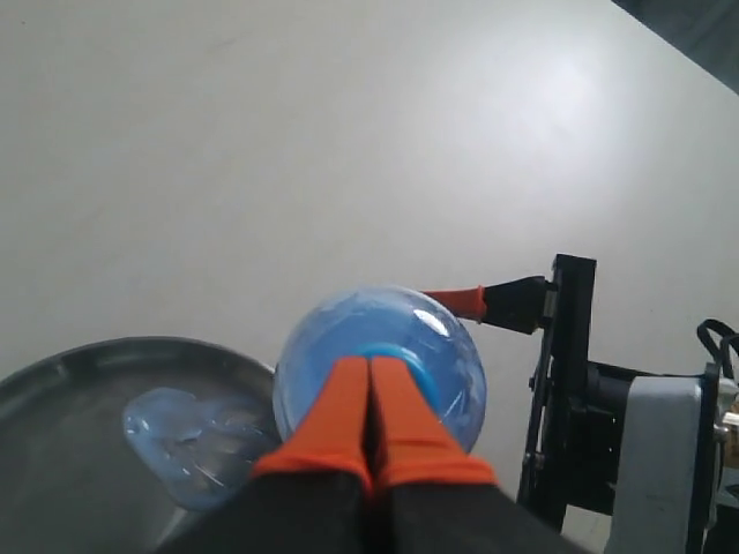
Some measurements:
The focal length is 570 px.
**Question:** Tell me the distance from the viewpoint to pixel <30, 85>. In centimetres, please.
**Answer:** 43.5 centimetres.

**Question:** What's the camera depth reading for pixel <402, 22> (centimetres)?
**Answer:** 59.8 centimetres.

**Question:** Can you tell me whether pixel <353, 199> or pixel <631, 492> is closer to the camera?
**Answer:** Pixel <631, 492>.

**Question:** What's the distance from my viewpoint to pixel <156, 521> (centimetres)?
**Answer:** 32.5 centimetres.

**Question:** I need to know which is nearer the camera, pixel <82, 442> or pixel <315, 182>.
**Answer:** Pixel <82, 442>.

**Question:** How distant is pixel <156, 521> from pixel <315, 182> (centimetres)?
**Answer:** 26.6 centimetres.

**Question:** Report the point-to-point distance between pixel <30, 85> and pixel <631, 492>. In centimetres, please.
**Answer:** 46.8 centimetres.

